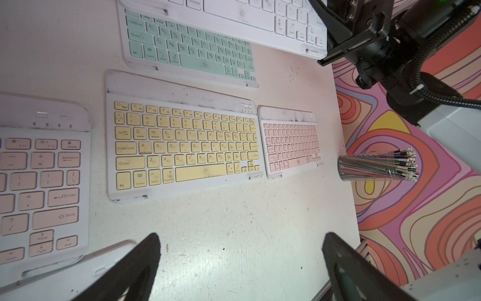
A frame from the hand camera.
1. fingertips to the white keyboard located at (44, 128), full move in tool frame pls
Roughly 191 mm to the left, 31 mm up and 91 mm forward.
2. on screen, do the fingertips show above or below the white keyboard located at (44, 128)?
In the picture, the fingertips are below the white keyboard located at (44, 128).
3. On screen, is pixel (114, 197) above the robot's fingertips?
Yes.
